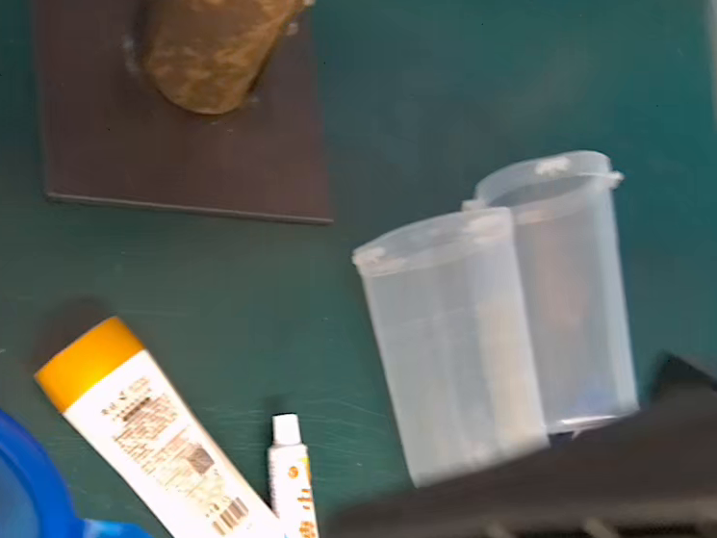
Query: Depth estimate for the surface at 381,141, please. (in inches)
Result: 15.6
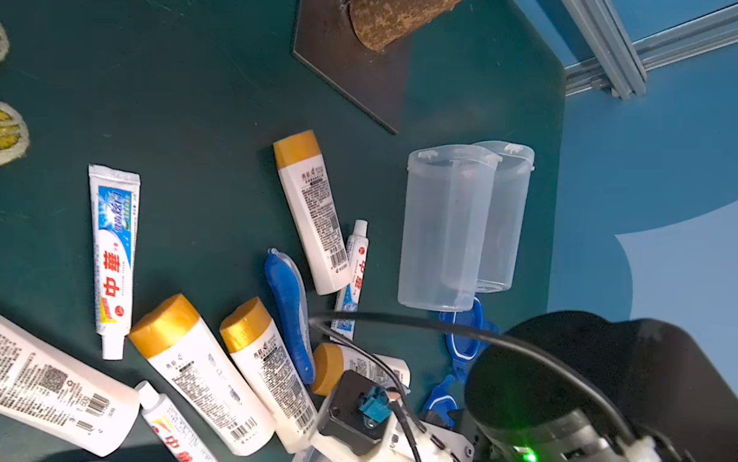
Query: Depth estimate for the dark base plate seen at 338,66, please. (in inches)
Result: 15.2
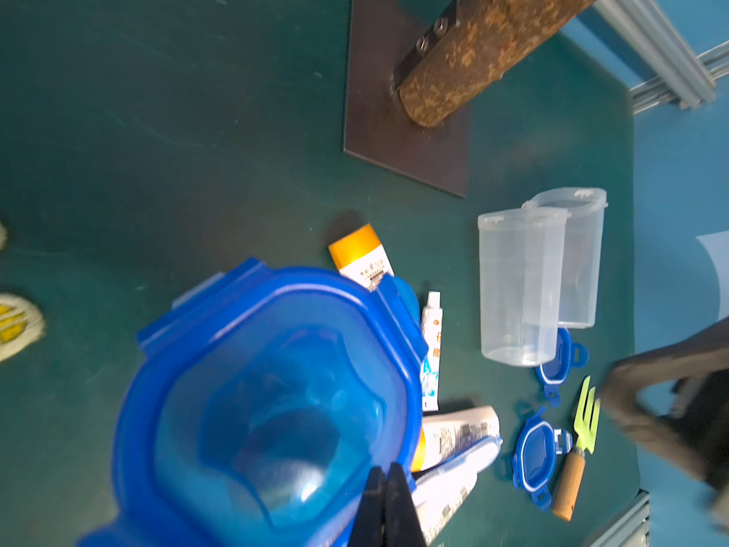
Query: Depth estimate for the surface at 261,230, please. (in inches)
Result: 8.8
